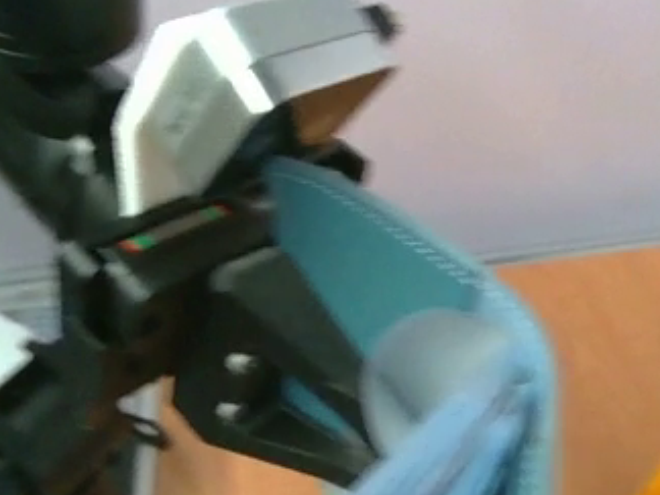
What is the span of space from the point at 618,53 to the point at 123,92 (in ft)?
1.834

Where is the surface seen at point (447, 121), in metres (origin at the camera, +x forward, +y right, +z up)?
(0.722, 0.103, 0.111)

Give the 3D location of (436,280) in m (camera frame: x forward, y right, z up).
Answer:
(0.170, 0.023, -0.007)

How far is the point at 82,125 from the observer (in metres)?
0.244

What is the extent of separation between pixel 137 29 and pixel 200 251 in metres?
0.086

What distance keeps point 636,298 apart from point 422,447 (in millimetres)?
598

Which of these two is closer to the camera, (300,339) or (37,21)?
(300,339)

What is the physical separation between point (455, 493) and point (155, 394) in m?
0.529

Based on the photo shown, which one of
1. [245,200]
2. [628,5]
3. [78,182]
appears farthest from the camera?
[628,5]

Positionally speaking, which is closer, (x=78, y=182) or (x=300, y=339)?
(x=300, y=339)

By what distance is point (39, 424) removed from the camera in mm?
423

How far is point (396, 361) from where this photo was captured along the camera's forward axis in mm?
178

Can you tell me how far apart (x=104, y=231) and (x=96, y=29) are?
69mm

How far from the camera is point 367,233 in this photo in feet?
0.590

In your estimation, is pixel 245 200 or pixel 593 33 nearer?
pixel 245 200

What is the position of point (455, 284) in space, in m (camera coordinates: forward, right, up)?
(0.166, 0.026, -0.008)

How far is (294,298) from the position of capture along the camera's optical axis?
0.199m

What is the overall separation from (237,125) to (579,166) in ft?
2.147

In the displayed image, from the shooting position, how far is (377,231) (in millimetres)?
178

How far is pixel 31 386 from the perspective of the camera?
43.4 centimetres

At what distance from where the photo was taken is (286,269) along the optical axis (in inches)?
7.96

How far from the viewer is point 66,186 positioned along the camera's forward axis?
239mm

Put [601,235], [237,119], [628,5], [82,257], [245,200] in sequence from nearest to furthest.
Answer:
[237,119] → [82,257] → [245,200] → [628,5] → [601,235]
